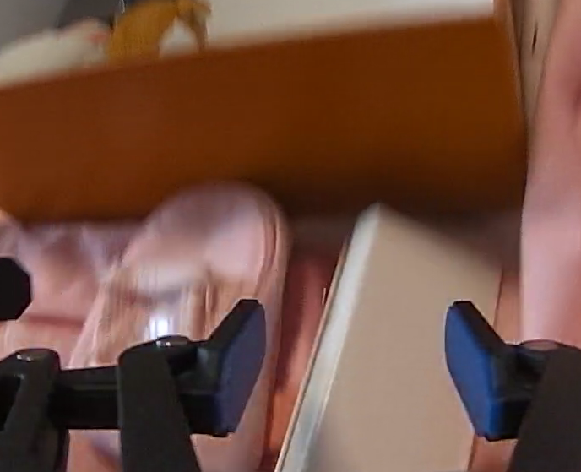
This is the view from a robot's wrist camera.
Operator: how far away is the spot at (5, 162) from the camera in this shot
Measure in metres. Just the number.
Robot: 0.298
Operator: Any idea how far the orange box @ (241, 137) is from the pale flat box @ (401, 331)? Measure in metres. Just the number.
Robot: 0.099
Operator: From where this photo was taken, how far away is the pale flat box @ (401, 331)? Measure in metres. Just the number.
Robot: 0.217
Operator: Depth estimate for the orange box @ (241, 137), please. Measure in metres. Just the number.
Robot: 0.252
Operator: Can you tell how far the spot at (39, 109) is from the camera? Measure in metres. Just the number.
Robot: 0.253
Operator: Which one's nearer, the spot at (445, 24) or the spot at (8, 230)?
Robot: spot at (445, 24)
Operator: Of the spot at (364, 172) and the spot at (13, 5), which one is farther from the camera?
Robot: spot at (13, 5)
